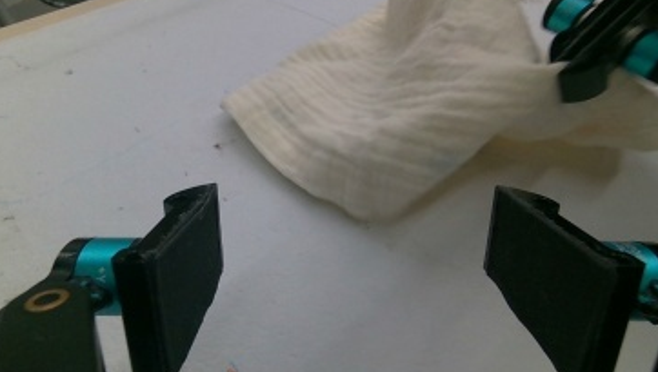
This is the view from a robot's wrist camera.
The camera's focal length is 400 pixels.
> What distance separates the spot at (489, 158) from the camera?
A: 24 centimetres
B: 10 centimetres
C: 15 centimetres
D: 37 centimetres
A
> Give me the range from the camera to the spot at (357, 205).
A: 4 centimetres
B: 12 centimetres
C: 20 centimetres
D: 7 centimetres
C
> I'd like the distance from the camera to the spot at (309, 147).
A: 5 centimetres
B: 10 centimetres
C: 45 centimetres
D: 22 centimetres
D
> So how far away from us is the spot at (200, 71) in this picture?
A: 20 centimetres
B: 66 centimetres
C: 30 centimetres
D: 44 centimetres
C
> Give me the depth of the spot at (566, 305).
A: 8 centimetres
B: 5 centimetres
A
